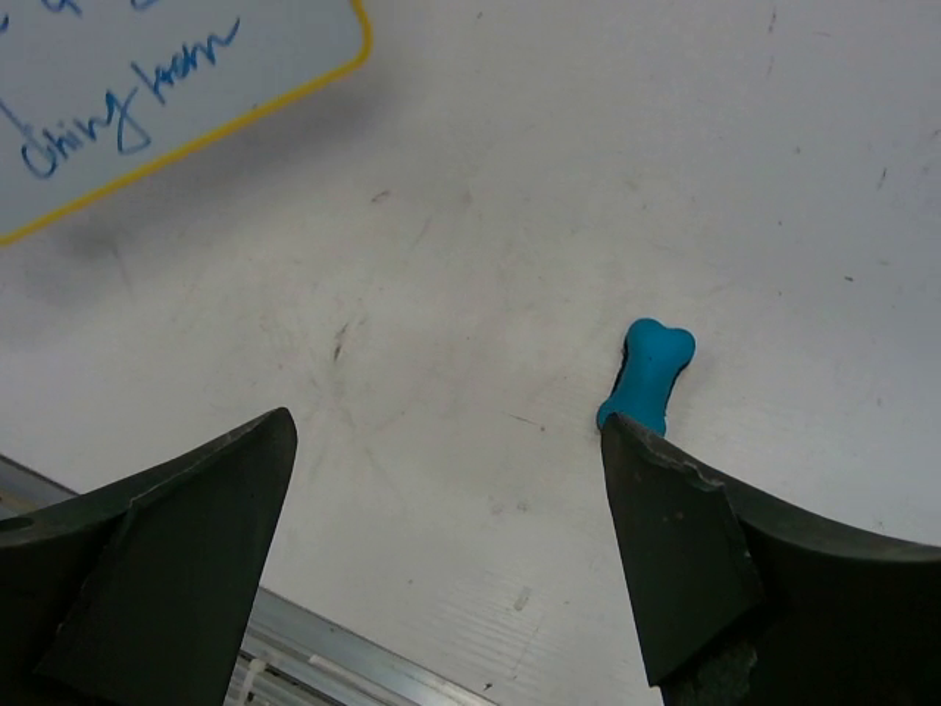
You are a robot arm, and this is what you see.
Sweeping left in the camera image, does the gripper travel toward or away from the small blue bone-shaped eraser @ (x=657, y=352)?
away from
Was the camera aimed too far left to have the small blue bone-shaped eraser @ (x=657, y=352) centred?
yes
